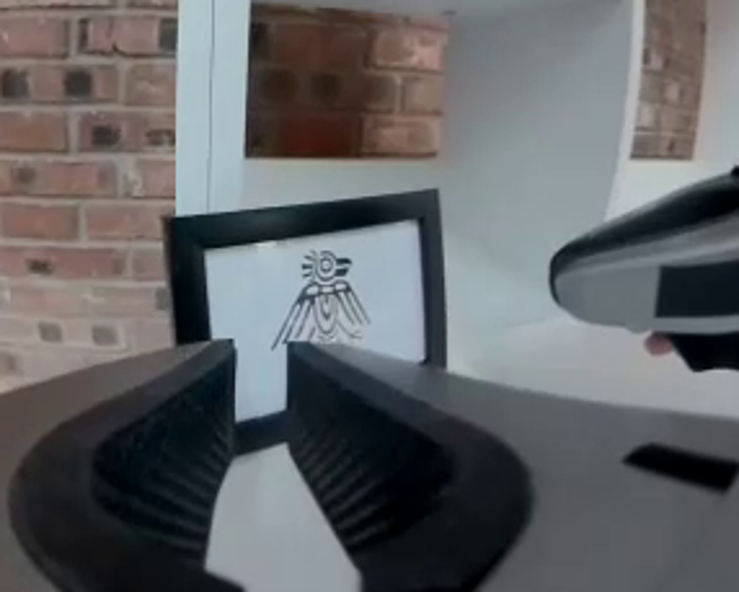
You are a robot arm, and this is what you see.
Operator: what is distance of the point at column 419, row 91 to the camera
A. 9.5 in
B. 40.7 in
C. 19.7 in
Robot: C
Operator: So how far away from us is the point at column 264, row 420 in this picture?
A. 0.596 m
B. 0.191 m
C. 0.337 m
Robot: B
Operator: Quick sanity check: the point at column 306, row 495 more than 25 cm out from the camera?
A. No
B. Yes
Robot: A
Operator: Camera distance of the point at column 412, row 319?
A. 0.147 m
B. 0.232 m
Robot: B
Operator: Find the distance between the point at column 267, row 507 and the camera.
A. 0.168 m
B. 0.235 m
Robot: A
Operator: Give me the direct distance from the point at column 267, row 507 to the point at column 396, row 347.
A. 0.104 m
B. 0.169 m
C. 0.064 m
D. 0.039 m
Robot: A
